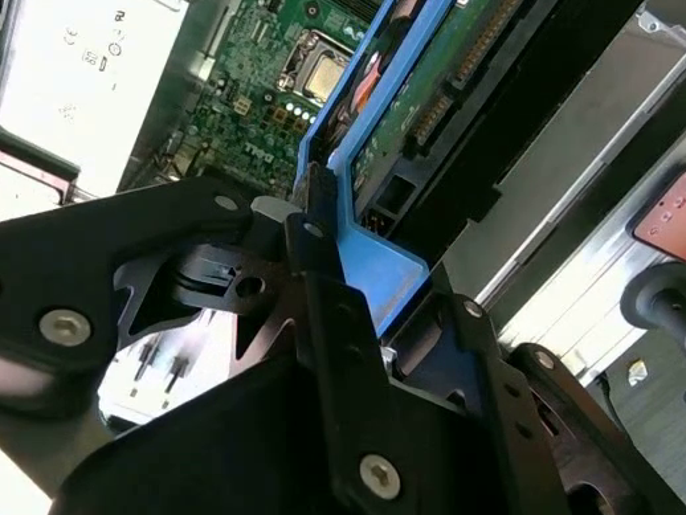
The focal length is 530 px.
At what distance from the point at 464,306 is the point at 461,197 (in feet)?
0.090

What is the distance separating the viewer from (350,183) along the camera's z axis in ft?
0.501

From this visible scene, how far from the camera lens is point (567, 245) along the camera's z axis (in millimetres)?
320

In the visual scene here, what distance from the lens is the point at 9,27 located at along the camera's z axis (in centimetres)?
26.4

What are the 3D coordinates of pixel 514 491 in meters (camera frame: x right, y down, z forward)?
(0.024, 0.033, 0.073)

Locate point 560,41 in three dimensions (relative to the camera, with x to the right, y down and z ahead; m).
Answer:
(0.047, -0.047, 0.114)

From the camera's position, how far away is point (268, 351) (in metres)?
0.096

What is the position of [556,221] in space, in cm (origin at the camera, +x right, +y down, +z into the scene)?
(12.7, -2.1, 31.5)

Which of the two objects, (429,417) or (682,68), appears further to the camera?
(682,68)

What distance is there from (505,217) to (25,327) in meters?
0.360

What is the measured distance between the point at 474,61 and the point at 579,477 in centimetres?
9.0

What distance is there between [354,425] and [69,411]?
37 millimetres

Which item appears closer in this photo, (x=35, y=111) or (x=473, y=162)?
(x=473, y=162)

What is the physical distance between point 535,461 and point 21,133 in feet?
1.048

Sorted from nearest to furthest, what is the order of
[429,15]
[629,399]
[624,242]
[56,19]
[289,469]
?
[289,469] → [429,15] → [56,19] → [624,242] → [629,399]

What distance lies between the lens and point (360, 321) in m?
0.090

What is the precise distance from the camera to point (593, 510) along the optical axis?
99mm

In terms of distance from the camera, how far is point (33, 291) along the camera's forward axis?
6.8 centimetres

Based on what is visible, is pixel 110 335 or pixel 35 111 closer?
pixel 110 335

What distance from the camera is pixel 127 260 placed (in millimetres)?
83

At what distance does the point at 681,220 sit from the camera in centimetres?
49.2

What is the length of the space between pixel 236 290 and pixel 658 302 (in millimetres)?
547

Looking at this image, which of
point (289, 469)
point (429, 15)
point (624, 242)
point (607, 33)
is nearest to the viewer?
point (289, 469)
